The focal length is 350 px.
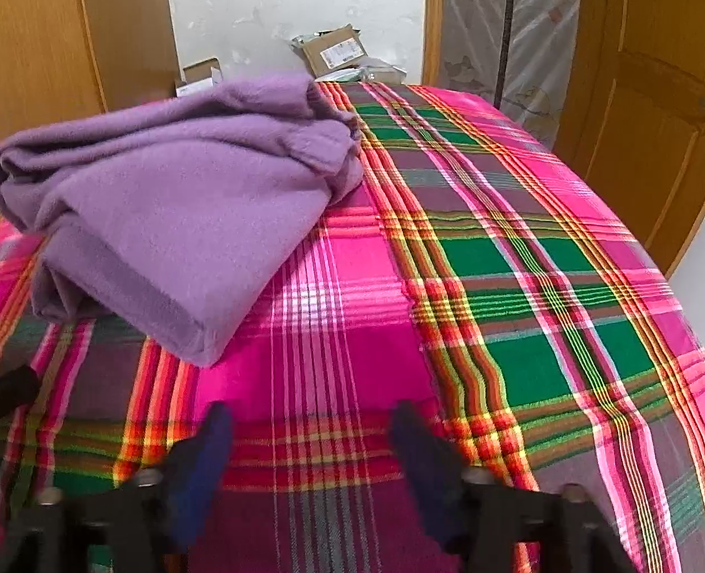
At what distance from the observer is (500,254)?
0.662 feet

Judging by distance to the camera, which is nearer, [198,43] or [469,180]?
[469,180]

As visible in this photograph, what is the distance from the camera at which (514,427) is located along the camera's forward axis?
124 millimetres

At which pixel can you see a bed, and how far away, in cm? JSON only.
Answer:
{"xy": [515, 269], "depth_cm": 19.3}

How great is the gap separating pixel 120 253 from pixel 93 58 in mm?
963

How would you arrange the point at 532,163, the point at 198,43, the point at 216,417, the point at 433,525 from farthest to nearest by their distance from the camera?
the point at 198,43 > the point at 532,163 > the point at 216,417 > the point at 433,525

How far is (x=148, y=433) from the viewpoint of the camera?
0.112 metres

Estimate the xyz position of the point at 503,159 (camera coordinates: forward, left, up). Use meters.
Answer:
(0.315, -0.154, 0.129)

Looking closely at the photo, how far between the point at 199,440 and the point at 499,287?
0.162 m

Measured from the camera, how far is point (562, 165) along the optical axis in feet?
1.109

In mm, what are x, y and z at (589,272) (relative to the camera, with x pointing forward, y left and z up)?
(199, -162, 13)

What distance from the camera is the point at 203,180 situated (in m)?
0.130

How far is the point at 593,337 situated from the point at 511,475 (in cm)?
9.8

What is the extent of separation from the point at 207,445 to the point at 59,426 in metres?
0.095

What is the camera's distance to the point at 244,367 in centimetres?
13.8

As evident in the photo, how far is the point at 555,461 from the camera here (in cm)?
11.2

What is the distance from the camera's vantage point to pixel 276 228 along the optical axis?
0.486ft

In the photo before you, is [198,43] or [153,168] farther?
[198,43]
